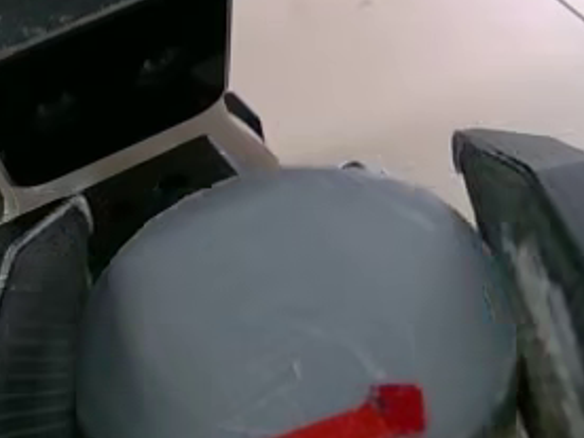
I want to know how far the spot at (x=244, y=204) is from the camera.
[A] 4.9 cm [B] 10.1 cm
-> B
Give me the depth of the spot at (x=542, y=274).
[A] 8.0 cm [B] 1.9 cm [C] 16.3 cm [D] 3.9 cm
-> A
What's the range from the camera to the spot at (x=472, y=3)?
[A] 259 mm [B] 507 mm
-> B
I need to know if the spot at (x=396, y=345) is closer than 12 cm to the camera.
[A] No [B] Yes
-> B
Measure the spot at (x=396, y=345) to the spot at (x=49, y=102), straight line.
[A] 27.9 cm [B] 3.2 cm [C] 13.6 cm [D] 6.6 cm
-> D
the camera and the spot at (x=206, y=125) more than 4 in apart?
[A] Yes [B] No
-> A
